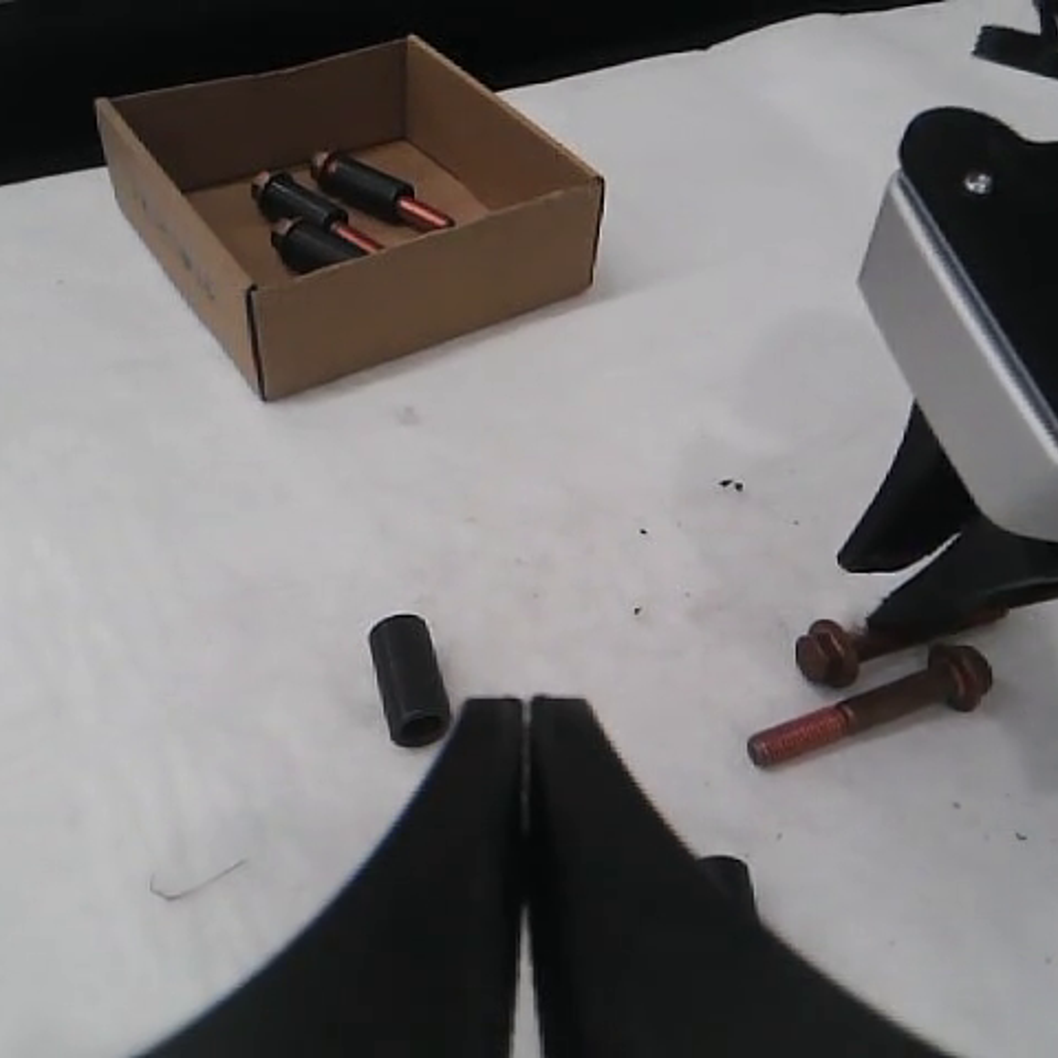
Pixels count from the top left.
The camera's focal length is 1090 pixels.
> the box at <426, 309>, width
About 0.162 meters.
